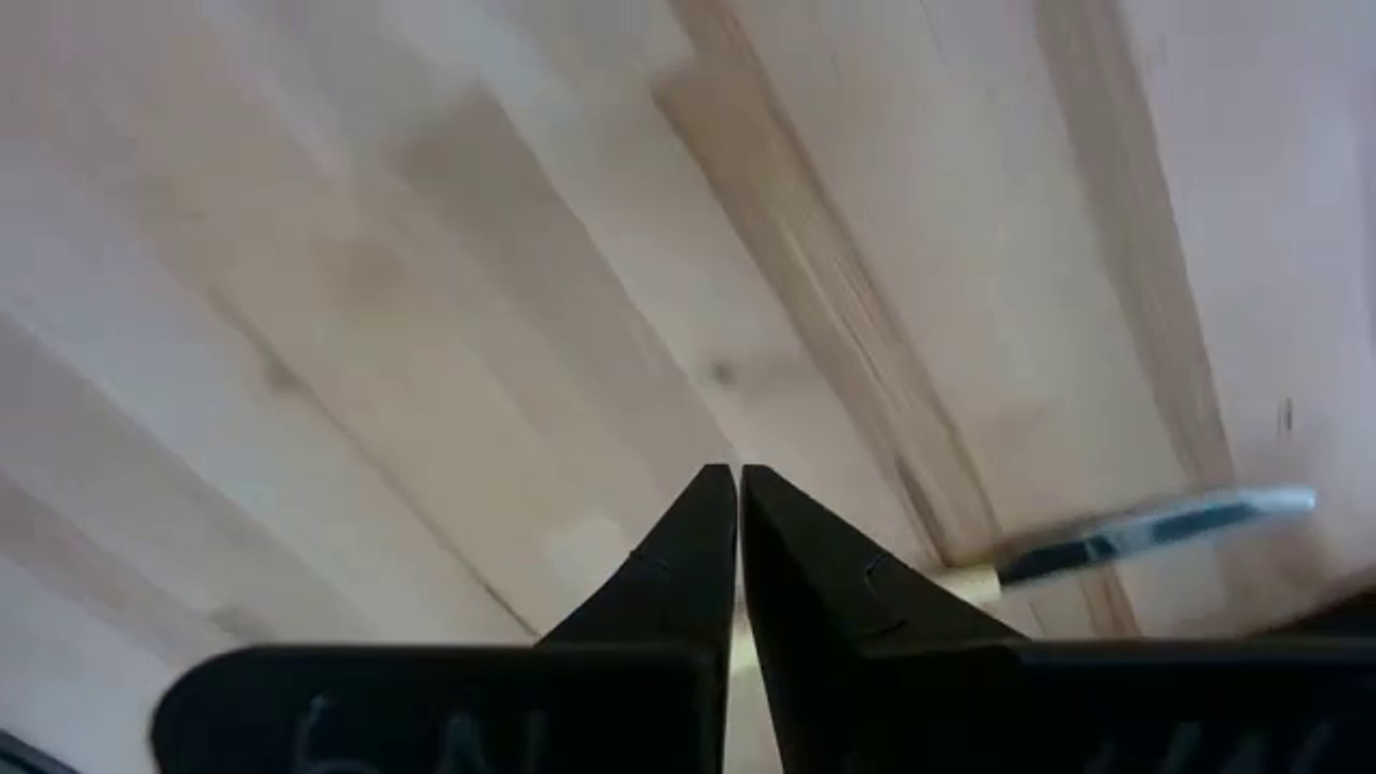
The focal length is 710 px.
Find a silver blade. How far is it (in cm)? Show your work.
Location: (1153, 527)
Edge pixels: (1001, 564), (1313, 491)
Apparent size = sqrt((1313 - 1001)^2 + (564 - 491)^2) = 320 px
Real size ≈ 10.3 cm
Depth = focal length * real size / apparent size = 710 * 10.3 / 320 = 22.9 cm
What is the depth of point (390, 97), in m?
0.162
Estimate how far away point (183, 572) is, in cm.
22.8
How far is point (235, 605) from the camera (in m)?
0.235
